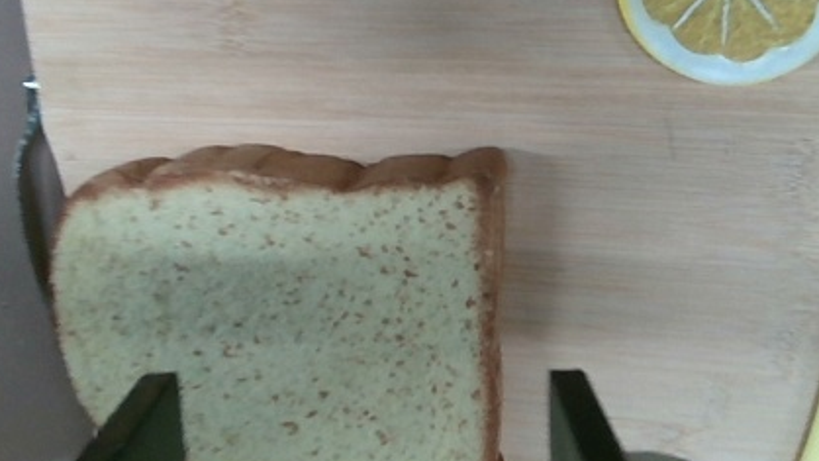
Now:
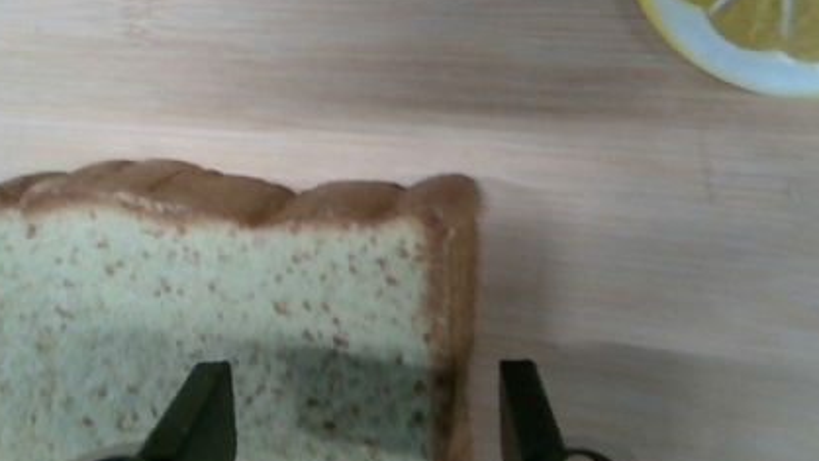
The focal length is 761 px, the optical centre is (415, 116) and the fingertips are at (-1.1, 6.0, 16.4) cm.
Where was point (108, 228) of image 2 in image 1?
[222, 199]
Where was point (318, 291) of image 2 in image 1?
[393, 237]
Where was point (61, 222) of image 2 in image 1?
[181, 196]
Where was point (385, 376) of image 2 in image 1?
[444, 297]
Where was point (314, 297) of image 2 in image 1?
[390, 242]
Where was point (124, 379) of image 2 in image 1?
[231, 316]
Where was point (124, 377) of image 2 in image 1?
[231, 315]
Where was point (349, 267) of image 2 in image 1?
[418, 218]
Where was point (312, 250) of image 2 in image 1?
[390, 207]
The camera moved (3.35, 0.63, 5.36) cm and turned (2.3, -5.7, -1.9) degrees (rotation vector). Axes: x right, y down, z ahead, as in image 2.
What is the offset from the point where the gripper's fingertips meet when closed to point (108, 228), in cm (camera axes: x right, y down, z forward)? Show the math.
In image 1: (222, 199)
Lens distortion: small
Corrected for the turn = (222, 199) rotated by (-2.3, 5.7, 1.9) degrees = (297, 223)
Disparity in x = 297 - 108 = 189 px
Pixels from centre = 297 - 415 = -118 px
Depth = (focal length * move right - pixels from centre * move ahead) / disparity = (761 * 3.35 - (-118) * 5.36) / 189 = (2549.35 - (-632.48)) / 189 = 3181.83 / 189 = 16.8 cm
Right of the camera = (x - centre x) * depth / focal length = (108 - 415) * 16.8 / 761 = -6.8 cm
Down from the camera = (y - centre y) * depth / focal length = (228 - 116) * 16.8 / 761 = 2.5 cm
Offset = (right, down, depth) - fingertips = (-6.8, 2.5, 16.8) - (-1.1, 6.0, 16.4) = (-5.7, -3.5, 0.4) cm
Between the fingers? no
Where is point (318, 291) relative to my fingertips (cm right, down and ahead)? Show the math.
In image 1: (393, 237)
Lens distortion: small
Corrected for the turn = (393, 237) rotated by (-2.3, 5.7, 1.9) degrees = (464, 269)
Disparity in x = 464 - 318 = 146 px
Pixels from centre = 464 - 415 = 49 px
Depth = (focal length * move right - pixels from centre * move ahead) / disparity = (761 * 3.35 - 49 * 5.36) / 146 = (2549.35 - 262.64) / 146 = 2286.71 / 146 = 15.7 cm
Right of the camera = (x - centre x) * depth / focal length = (318 - 415) * 15.7 / 761 = -2.0 cm
Down from the camera = (y - centre y) * depth / focal length = (291 - 116) * 15.7 / 761 = 3.6 cm
Offset = (right, down, depth) - fingertips = (-2.0, 3.6, 15.7) - (-1.1, 6.0, 16.4) = (-0.9, -2.4, -0.7) cm
Between the fingers? no
